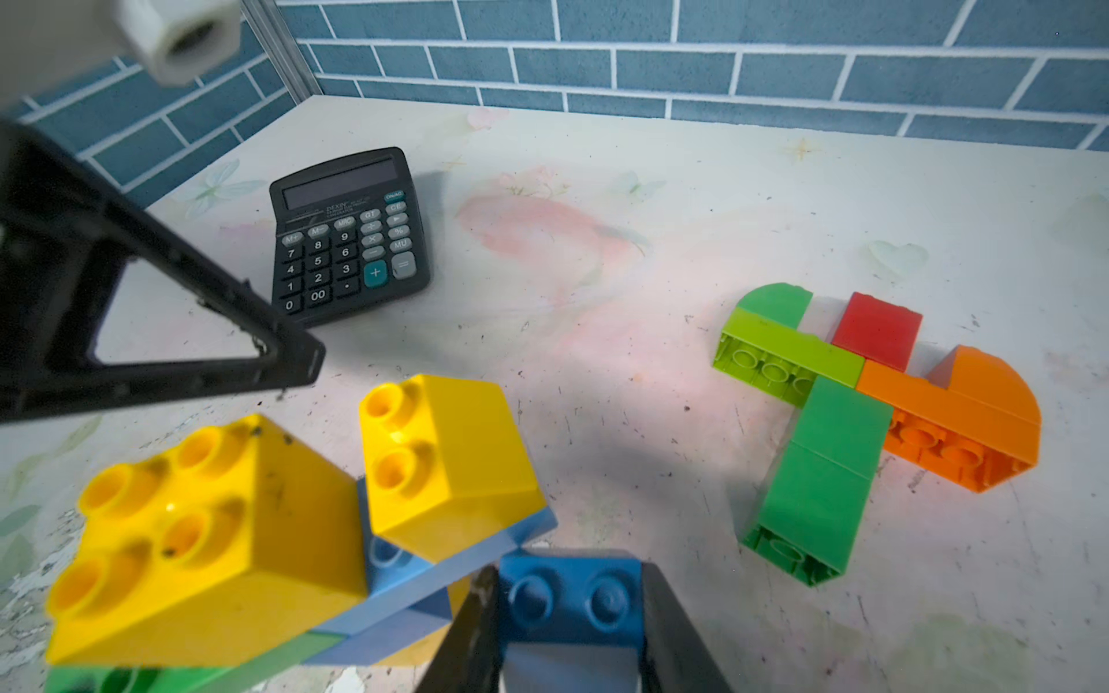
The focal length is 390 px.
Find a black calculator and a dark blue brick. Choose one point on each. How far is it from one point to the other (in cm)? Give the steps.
Black calculator: pixel (352, 261), depth ≈ 30.7 cm
Dark blue brick: pixel (579, 68), depth ≈ 44.3 cm
Difference across the image ≈ 30.1 cm
Depth difference = 44.3 − 30.7 = 13.6 cm
Distance = √(difference across the image² + depth difference²) = √(30.1² + 13.6²) = 33.0 cm
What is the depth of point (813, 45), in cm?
34.7
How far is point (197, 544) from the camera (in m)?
0.06
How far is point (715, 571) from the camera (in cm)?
17.6
